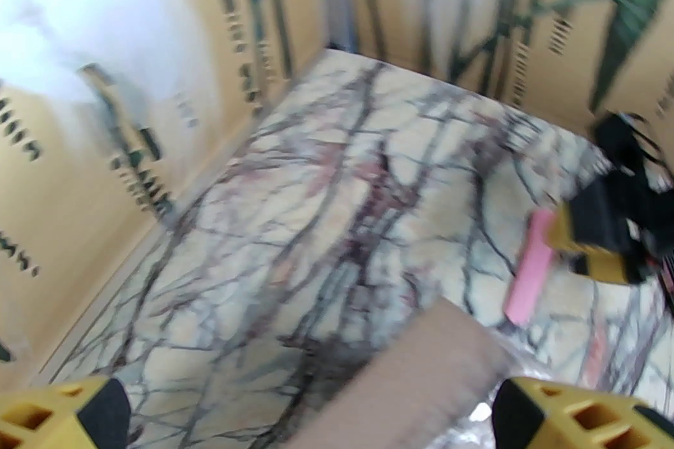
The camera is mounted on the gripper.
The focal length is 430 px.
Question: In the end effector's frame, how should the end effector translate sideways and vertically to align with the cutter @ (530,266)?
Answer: 9.9 inches to the right, 6.6 inches down

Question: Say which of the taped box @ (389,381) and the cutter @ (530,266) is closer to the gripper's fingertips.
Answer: the taped box

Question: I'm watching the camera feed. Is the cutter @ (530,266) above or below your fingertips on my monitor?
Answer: above

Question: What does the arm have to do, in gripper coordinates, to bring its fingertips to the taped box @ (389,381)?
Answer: 2.0 inches to the right, 3.9 inches down, 3.1 inches forward

